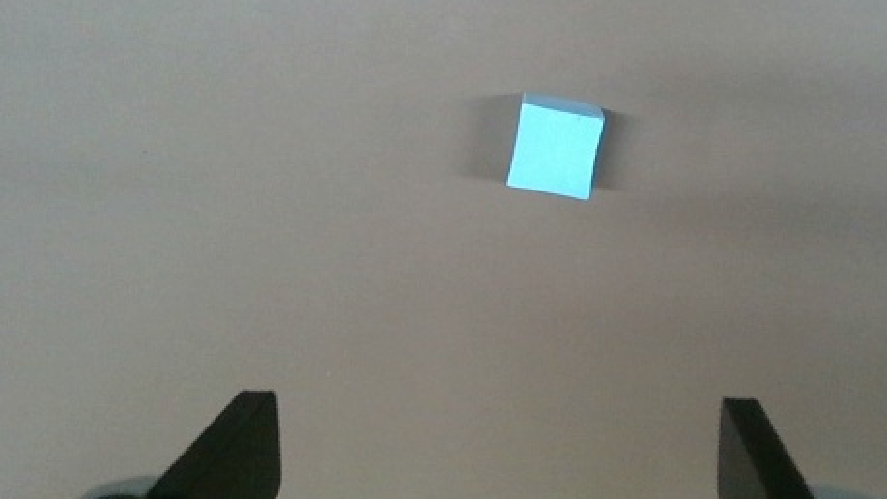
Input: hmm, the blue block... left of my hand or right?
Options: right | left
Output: right
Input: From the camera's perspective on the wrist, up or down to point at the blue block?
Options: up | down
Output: up
